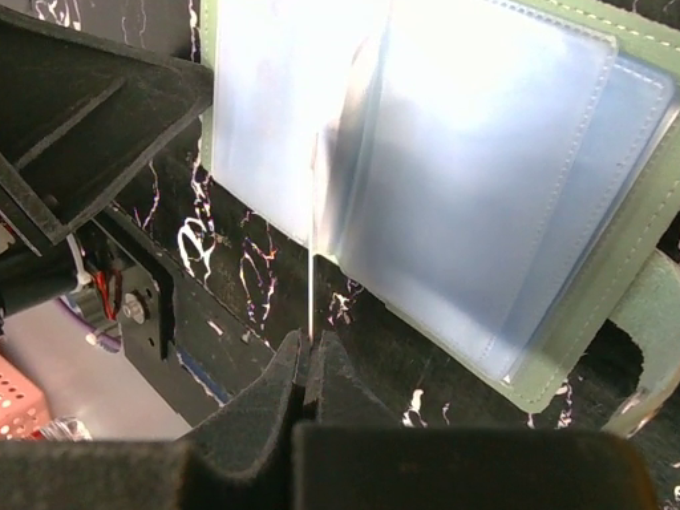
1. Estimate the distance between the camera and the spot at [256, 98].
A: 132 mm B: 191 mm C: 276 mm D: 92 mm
B
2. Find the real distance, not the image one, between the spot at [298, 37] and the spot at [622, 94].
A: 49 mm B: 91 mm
B
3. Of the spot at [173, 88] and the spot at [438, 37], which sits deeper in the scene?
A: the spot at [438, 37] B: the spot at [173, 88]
B
